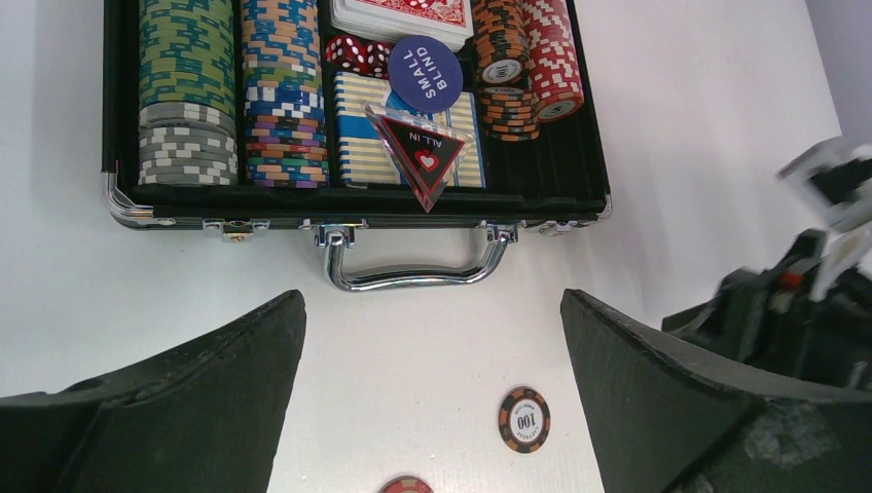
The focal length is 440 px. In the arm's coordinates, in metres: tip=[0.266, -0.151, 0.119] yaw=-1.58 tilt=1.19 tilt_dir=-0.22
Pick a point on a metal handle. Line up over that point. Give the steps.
Metal handle: at (334, 240)
Where the gripper would land: (341, 326)
Offset right in the picture ≈ -0.013 m
Offset up in the picture ≈ 0.040 m
Picture right, in the arm's axes = (cos(yaw), sin(yaw)) = (cos(-1.58), sin(-1.58)) = (-0.009, -1.000)
Picture up, in the arm's axes = (-sin(yaw), cos(yaw)) = (1.000, -0.009)
Move = offset right × picture right + offset up × picture up = -0.013 × (-0.009, -1.000) + 0.040 × (1.000, -0.009) = (0.040, 0.013) m
Target = tip + move = (0.266, -0.151) + (0.040, 0.013) = (0.306, -0.138) m
Length of the move = √(0.040² + 0.013²) = 0.042 m
Already lined up (within 0.02 m)? 0.042 ≥ 0.02, so no
